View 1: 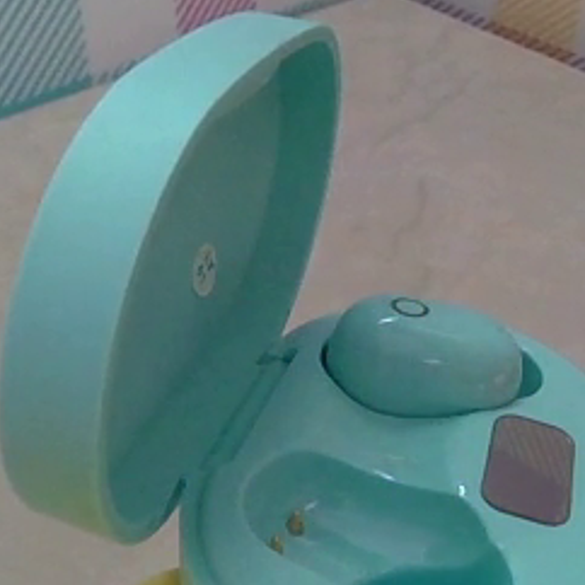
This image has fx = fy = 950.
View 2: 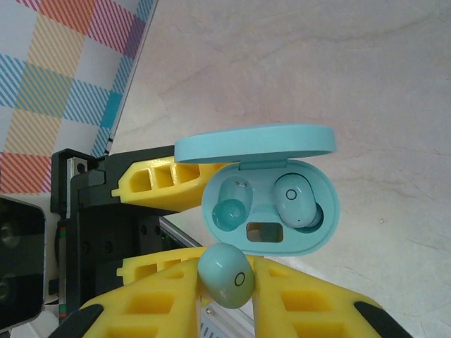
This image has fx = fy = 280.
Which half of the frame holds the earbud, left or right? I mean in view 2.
Right.
